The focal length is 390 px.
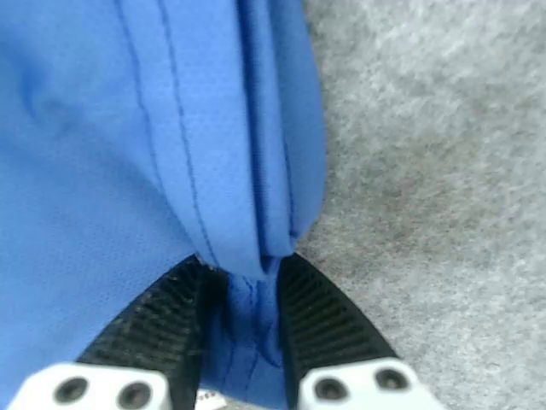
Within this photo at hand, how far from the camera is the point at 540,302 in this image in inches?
4.77

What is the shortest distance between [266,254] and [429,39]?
63 mm

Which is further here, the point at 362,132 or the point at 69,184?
the point at 69,184

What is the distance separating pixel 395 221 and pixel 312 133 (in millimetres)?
33

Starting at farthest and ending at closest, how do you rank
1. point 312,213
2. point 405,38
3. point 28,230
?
1. point 28,230
2. point 312,213
3. point 405,38

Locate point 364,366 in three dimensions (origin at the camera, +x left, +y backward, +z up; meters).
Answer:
(-0.020, -0.079, -0.034)

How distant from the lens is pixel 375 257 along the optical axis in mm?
111

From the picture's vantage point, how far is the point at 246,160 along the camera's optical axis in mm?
89

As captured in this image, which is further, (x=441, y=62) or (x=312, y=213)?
(x=312, y=213)

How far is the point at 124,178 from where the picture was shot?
0.116 metres

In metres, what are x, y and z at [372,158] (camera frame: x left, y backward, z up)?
(-0.025, -0.093, 0.010)

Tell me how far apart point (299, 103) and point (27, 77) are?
7.1 centimetres

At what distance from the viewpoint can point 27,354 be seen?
0.467ft

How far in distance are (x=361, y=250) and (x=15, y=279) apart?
4.47 inches

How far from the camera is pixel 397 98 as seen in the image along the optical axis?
84mm

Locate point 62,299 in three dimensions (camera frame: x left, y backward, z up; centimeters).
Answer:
(7.1, -13.5, -3.4)

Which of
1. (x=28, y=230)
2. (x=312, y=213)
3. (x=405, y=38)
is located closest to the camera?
(x=405, y=38)

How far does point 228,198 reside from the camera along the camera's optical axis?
0.094 metres

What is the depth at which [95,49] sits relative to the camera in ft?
0.308

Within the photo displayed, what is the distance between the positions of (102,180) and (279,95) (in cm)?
6.2

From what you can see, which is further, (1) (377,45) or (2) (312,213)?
(2) (312,213)

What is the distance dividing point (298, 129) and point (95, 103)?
0.180 feet

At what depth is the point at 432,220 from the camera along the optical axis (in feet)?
0.339
